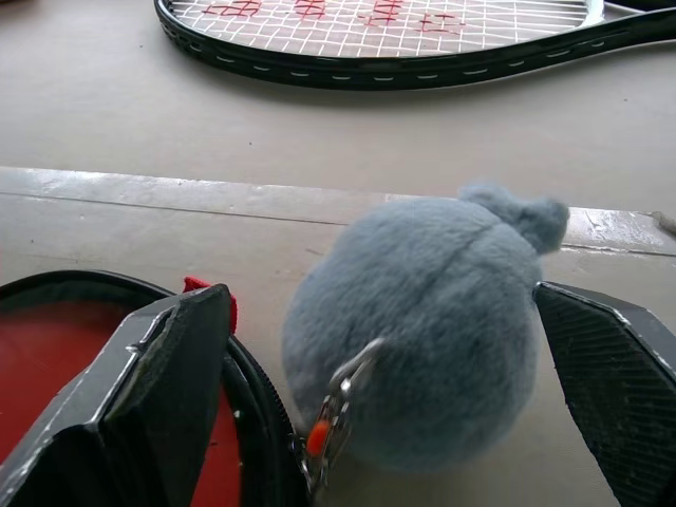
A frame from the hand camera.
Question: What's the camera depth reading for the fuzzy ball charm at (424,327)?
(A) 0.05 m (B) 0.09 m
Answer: (B)

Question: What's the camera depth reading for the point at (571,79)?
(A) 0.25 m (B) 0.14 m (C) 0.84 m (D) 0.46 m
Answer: (A)

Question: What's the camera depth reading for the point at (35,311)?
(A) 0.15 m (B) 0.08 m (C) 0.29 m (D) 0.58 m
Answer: (A)

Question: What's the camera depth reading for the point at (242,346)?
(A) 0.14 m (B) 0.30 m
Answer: (A)

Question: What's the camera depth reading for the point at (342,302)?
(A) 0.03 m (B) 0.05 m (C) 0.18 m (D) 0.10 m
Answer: (D)

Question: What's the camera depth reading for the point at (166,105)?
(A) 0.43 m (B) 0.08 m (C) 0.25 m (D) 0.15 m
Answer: (C)

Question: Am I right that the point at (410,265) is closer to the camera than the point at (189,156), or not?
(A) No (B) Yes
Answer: (B)

